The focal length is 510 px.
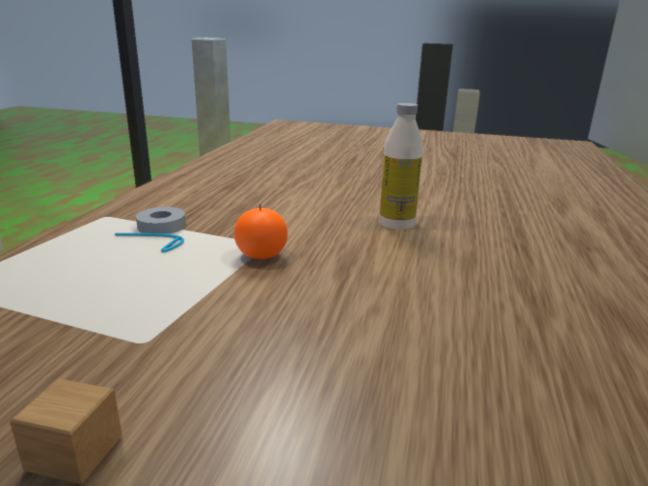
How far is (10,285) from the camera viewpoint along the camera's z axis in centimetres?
59.8

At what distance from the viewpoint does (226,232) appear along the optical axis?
2.514ft

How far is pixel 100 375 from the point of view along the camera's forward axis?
451 millimetres

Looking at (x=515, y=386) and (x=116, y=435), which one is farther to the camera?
(x=515, y=386)

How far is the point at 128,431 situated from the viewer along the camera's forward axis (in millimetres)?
391

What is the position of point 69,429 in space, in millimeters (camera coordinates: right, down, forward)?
(-164, 121, 329)

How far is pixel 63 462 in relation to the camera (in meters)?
0.34

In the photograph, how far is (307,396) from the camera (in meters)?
0.43

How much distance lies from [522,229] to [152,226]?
0.57 meters

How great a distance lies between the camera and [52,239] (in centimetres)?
72.6

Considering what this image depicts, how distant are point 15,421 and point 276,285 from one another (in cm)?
32.1

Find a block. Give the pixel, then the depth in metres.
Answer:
(67, 430), 0.328 metres

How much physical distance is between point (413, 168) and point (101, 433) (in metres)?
0.56

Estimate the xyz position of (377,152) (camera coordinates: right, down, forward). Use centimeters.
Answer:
(13.7, -22.9, 128.5)

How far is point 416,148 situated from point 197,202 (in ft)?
1.29

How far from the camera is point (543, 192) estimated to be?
100.4cm

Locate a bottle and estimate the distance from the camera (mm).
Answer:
(401, 171), 762 mm

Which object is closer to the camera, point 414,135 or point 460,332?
point 460,332
